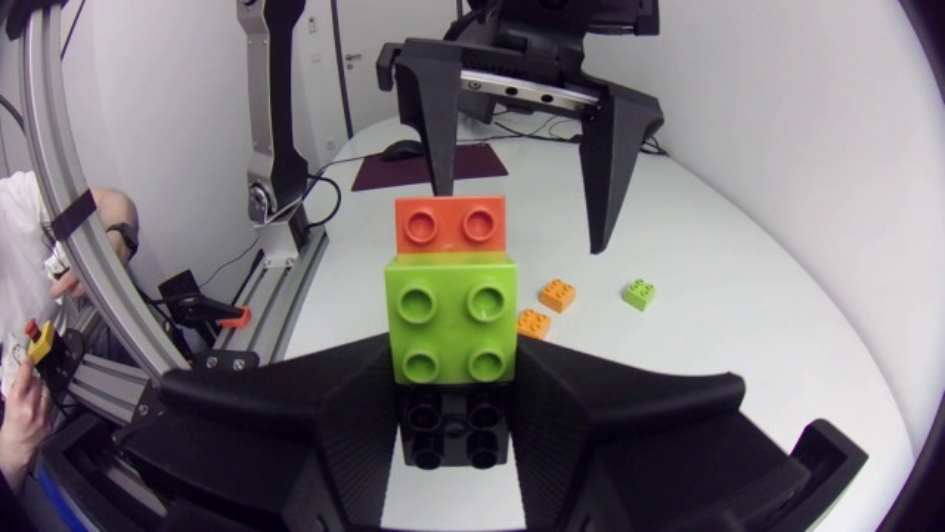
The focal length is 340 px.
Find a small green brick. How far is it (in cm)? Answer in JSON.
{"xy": [637, 293], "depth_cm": 37.1}
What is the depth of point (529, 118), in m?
1.21
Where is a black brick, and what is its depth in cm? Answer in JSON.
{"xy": [449, 421], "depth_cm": 8.8}
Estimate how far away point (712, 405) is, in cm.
3.8
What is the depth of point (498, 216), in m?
0.10
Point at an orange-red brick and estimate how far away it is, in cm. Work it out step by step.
Location: (449, 226)
Endpoints: (394, 226), (504, 223)
Apparent size = sqrt((504 - 394)^2 + (226 - 223)^2) = 110 px
Physical size: about 3.2 cm
Distance = focal length * physical size / apparent size = 340 * 3.2 / 110 = 9.9 cm
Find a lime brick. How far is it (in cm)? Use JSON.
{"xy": [449, 319], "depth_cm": 8.5}
